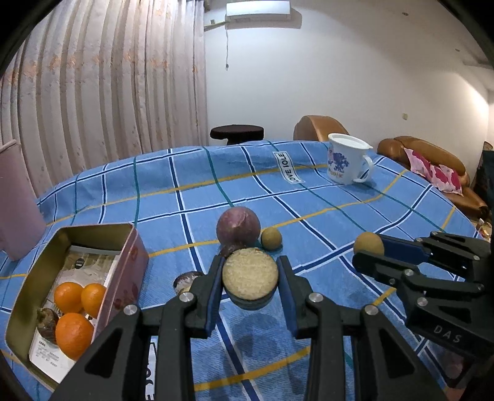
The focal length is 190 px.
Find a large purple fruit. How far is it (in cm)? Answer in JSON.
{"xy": [238, 227], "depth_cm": 19.0}
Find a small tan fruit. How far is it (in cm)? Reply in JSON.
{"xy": [271, 238], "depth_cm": 21.1}
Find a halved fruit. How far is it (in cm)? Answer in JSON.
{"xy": [250, 278], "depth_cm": 10.2}
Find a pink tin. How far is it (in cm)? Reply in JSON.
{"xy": [131, 256], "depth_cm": 15.9}
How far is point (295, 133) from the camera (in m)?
1.954
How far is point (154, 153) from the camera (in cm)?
35.5
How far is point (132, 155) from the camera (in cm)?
115.5
